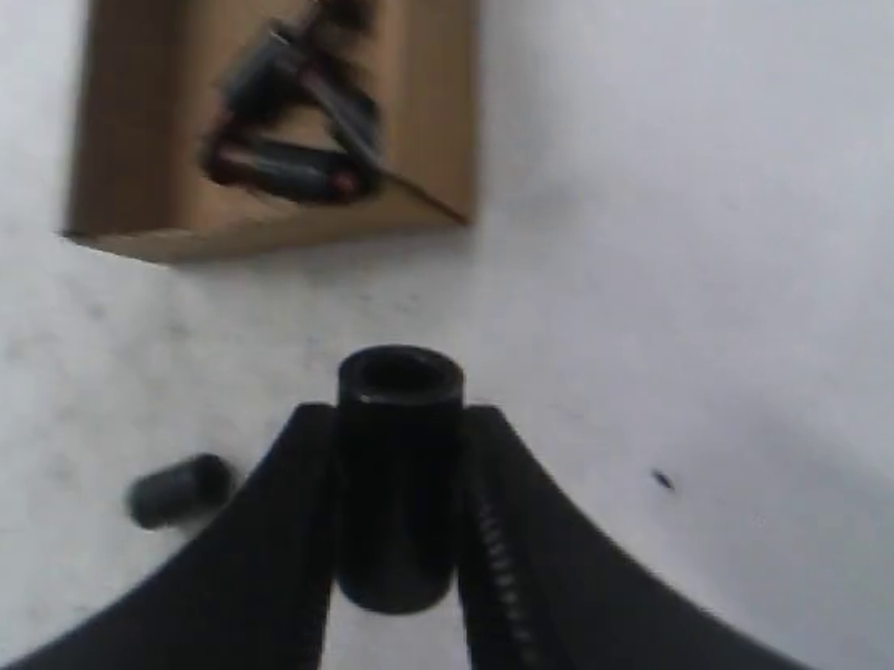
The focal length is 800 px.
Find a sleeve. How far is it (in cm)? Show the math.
Location: (397, 459)
Opposite edges: (400, 345), (400, 613)
Size in pixels = 613 − 345 = 268 px
Real size ≈ 3.6 cm
Distance = focal length × real size ÷ size in pixels = 800 × 3.6 ÷ 268 = 10.7 cm
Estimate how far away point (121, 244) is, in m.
0.284
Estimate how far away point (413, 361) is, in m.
0.112
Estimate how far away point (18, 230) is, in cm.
38.6
